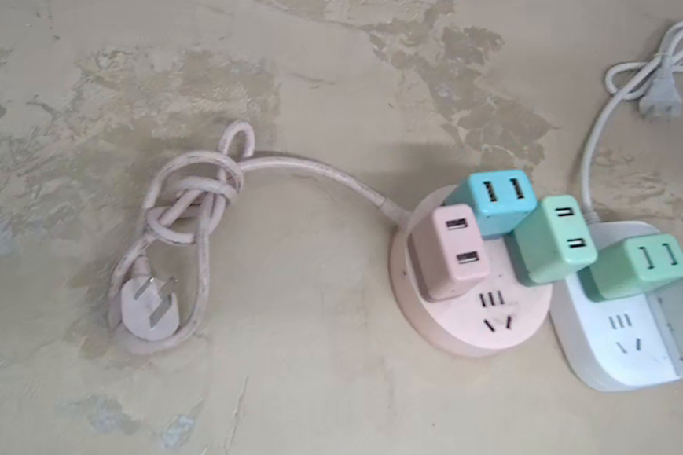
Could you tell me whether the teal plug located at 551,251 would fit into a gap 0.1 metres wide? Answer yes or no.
yes
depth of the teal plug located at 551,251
It's about 30.5 centimetres away.
